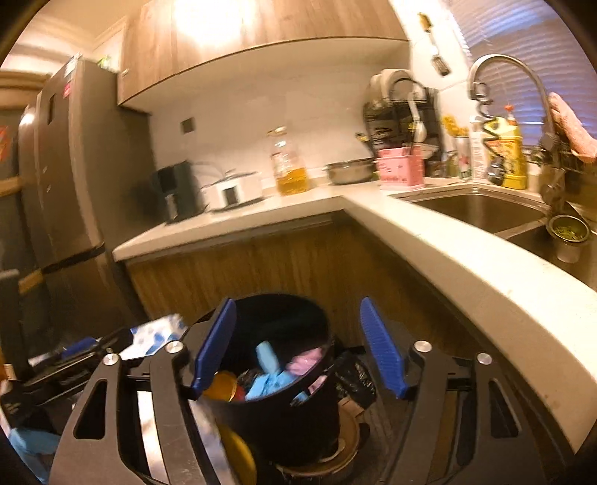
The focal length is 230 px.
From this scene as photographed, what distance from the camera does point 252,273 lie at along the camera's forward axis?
32.97 inches

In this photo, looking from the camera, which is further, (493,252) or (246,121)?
(246,121)

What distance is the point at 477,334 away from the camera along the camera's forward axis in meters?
0.18

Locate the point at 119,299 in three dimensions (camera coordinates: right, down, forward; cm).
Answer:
(-76.3, 23.6, 75.7)

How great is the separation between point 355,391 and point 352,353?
0.20 m

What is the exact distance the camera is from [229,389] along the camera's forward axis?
0.28m

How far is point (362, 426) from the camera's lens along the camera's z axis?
0.40 metres

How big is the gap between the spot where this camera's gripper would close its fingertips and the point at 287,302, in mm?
257

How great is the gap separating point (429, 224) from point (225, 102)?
1297 mm

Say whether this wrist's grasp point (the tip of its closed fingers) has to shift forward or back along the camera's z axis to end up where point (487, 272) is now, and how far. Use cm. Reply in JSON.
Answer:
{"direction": "forward", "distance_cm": 2.4}

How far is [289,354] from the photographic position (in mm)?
390

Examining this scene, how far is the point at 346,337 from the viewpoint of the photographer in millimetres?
965

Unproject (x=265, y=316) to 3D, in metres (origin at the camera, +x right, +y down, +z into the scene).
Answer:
(-0.055, 0.128, 0.395)

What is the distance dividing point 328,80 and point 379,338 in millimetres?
1427

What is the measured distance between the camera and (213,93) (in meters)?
1.09

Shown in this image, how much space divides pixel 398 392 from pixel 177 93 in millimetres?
1454

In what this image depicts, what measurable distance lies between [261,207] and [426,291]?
2.178ft

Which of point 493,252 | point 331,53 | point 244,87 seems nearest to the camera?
point 493,252

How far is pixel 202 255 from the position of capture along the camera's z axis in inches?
31.89

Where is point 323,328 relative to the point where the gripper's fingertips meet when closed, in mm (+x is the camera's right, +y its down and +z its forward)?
(38, 85, 187)

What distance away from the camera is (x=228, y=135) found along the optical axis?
118.2cm

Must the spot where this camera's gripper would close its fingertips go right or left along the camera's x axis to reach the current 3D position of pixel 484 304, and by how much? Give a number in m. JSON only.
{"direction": "right", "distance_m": 0.163}

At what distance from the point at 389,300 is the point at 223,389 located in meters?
0.42

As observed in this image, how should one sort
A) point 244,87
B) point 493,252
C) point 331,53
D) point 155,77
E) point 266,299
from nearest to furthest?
point 493,252, point 266,299, point 155,77, point 331,53, point 244,87

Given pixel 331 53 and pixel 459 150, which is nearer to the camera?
pixel 459 150

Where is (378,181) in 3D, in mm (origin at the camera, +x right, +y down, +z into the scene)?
(390, -305, 1031)

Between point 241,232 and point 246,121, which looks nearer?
point 241,232
